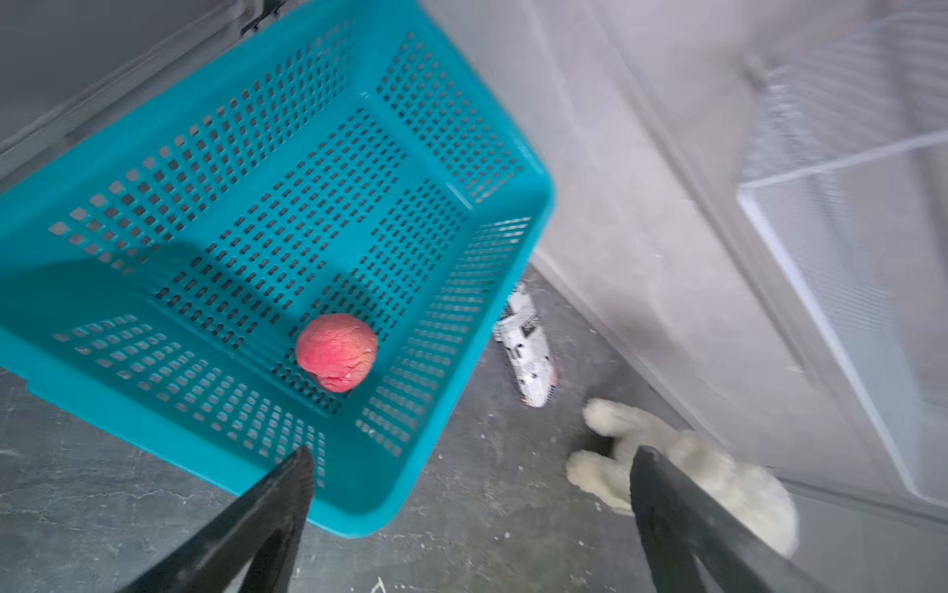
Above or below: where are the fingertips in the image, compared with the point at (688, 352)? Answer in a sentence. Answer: In the image, the fingertips are below the point at (688, 352).
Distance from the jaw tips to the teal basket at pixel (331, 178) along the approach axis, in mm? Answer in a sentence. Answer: It's 282 mm.
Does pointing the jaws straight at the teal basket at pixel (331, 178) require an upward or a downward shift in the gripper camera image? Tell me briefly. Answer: In the picture, up.
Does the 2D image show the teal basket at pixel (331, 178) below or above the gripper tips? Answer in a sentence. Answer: The teal basket at pixel (331, 178) appears above the gripper tips in the 2D image.
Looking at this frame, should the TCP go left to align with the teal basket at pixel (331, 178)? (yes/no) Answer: yes
